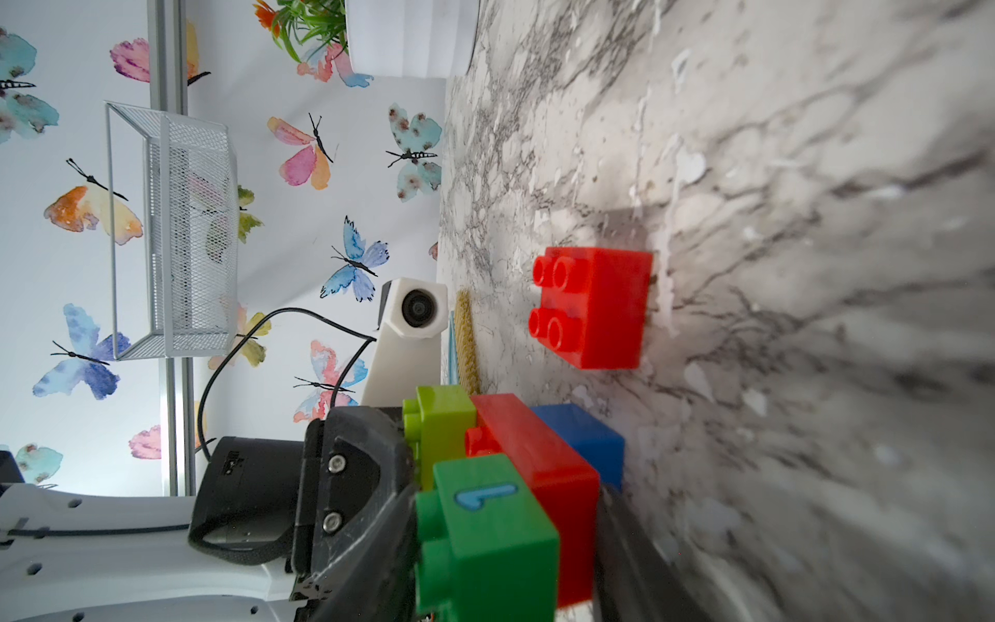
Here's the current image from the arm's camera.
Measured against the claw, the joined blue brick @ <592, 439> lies right.
